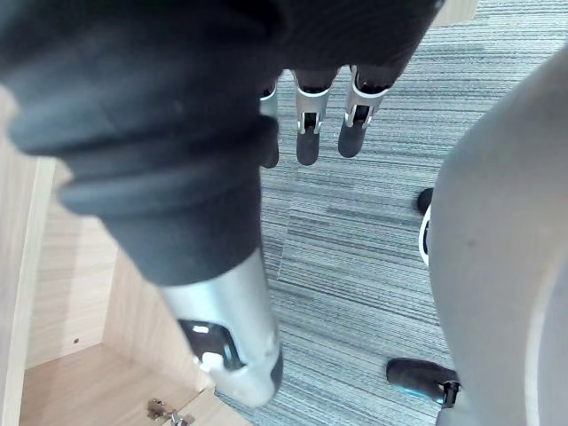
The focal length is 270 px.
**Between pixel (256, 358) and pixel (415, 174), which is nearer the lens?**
pixel (256, 358)

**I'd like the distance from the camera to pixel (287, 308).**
approximately 0.672 m

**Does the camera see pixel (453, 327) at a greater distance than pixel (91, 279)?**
no

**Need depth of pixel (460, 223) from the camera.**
approximately 0.104 m

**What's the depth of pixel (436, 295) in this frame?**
approximately 0.120 m

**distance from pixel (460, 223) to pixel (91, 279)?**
approximately 0.845 m

